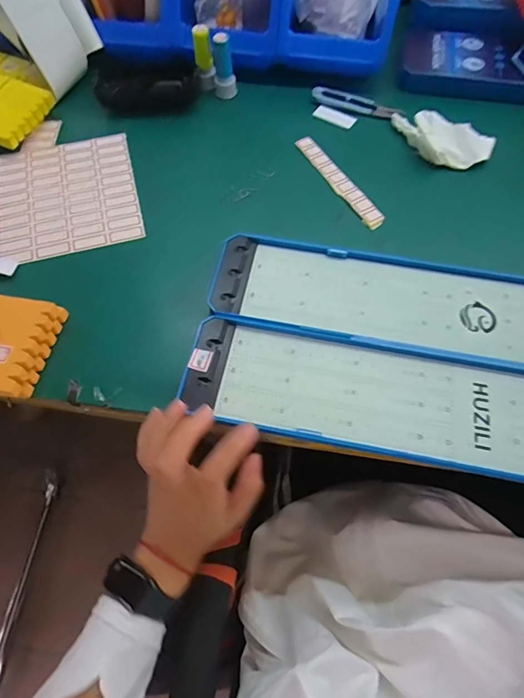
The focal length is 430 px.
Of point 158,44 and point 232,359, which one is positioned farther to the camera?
point 158,44

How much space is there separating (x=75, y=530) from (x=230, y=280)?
0.881 meters

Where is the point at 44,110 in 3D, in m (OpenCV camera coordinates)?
(-0.240, -0.263, 0.472)

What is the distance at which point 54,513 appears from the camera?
0.976 metres

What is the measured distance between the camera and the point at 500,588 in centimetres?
34.0

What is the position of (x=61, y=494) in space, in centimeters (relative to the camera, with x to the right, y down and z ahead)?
(-46.2, 33.6, 98.6)

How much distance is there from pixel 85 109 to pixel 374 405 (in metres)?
0.467

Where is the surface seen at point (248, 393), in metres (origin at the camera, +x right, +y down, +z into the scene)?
(-0.011, 0.035, 0.330)

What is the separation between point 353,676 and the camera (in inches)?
12.07

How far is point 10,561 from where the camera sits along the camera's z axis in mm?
1102

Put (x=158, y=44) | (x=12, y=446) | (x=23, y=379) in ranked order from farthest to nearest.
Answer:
(x=12, y=446)
(x=158, y=44)
(x=23, y=379)

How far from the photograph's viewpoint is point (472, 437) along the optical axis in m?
0.315

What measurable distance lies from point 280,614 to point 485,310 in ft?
1.055

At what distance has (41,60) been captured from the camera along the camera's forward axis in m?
0.468

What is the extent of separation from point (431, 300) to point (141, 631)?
13.46 inches

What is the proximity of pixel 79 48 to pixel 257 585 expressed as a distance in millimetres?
596

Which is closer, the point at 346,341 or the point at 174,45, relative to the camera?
the point at 346,341

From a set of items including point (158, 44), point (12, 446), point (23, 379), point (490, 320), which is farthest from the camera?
point (12, 446)

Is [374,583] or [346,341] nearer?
[346,341]

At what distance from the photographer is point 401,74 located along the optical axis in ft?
1.629

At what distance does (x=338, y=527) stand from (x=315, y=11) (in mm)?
578

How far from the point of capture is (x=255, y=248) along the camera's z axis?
1.295 feet

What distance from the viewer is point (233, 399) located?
1.073 feet
